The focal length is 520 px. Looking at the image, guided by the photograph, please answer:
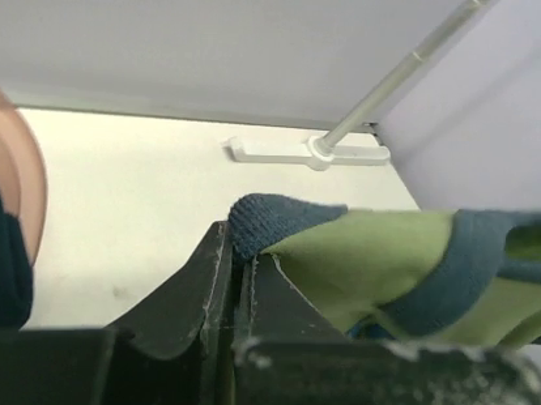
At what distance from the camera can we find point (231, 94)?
82.8 centimetres

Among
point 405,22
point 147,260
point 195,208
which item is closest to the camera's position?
point 147,260

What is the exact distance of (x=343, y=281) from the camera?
14.5 centimetres

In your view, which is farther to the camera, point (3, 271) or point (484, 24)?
point (484, 24)

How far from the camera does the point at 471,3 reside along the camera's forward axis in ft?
2.12

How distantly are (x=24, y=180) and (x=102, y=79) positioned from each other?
0.915 feet

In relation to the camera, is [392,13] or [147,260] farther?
[392,13]

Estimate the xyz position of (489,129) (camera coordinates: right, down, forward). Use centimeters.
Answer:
(39.7, -13.2, 93.5)

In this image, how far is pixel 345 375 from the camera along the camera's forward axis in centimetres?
3.3

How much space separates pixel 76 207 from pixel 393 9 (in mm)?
561

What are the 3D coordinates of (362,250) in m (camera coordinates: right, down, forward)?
(0.026, 0.013, 0.145)

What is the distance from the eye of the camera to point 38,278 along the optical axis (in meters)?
0.51

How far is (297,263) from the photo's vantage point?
13.4cm

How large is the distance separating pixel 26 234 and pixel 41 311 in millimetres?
113

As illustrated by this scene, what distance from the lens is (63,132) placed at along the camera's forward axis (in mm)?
636

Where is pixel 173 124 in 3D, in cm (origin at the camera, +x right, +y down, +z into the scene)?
(-14.4, -11.5, 75.2)

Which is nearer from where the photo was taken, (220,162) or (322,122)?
(220,162)

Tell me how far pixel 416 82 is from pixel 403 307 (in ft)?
3.12

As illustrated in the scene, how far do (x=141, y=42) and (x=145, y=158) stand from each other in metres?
0.15

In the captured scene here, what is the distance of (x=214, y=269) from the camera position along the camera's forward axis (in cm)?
10.6

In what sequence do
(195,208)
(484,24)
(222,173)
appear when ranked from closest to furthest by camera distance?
(195,208) < (222,173) < (484,24)

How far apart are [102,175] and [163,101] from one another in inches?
7.64

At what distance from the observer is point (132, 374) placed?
0.04m
